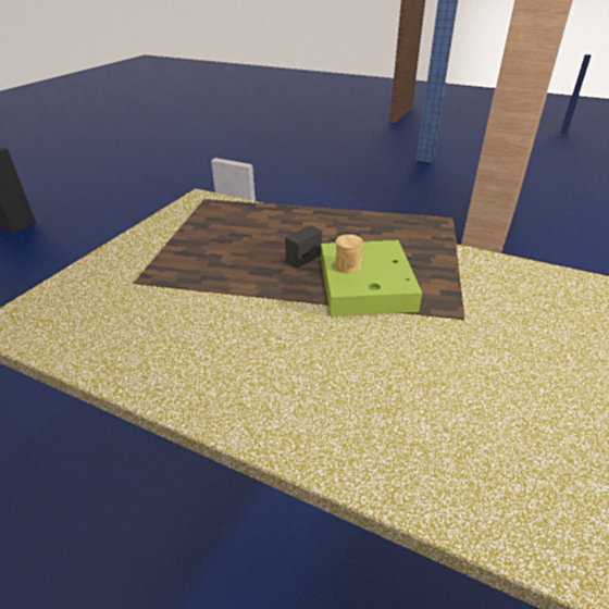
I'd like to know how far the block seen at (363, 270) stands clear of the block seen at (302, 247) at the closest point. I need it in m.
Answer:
0.012
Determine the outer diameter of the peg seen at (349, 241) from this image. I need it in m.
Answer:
0.042
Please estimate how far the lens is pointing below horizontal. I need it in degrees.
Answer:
37
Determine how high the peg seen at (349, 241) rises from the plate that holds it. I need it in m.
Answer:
0.049
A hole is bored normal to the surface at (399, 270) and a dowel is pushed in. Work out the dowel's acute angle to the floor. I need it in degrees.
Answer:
90
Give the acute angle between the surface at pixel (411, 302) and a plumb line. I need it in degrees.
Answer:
0
